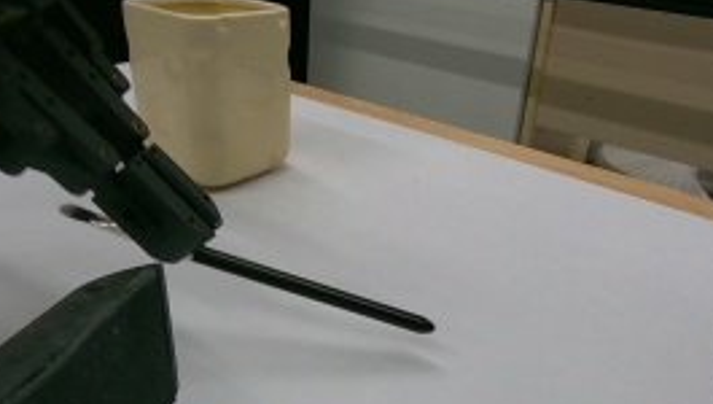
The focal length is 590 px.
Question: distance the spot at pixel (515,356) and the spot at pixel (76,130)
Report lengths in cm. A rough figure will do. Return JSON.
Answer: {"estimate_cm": 19}

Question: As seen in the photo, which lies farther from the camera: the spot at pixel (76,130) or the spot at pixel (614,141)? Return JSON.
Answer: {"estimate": "spot at pixel (614,141)"}

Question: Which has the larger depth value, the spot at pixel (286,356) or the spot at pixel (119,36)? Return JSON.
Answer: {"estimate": "spot at pixel (119,36)"}

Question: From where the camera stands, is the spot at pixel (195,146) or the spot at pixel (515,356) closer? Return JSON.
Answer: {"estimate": "spot at pixel (515,356)"}

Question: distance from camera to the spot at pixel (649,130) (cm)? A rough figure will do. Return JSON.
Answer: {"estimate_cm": 139}

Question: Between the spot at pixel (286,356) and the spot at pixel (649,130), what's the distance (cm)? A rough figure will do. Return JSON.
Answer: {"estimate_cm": 138}

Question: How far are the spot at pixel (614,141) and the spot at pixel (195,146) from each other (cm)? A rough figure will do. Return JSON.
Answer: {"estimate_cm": 132}

